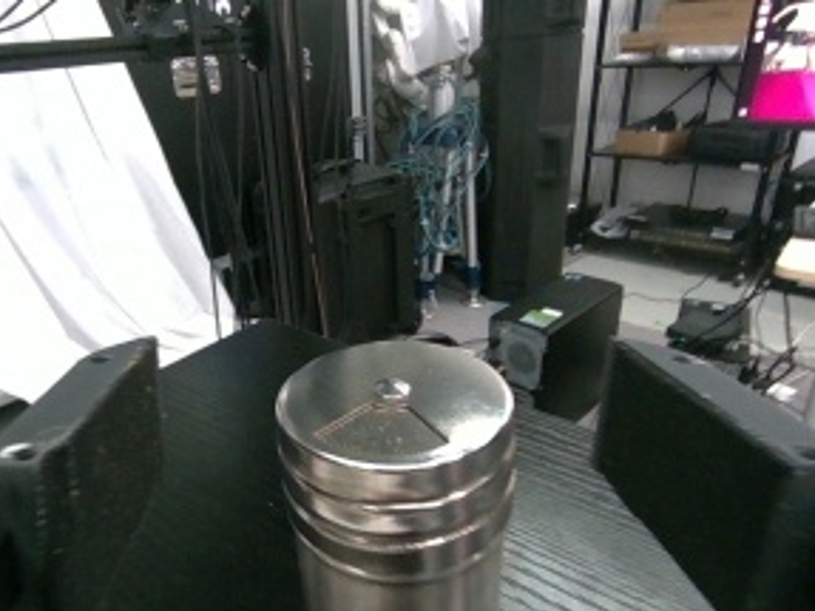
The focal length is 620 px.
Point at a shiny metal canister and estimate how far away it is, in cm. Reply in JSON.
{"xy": [396, 447], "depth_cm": 9.6}
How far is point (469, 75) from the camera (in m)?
2.23
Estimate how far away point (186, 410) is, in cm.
25.6
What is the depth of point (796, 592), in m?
0.07
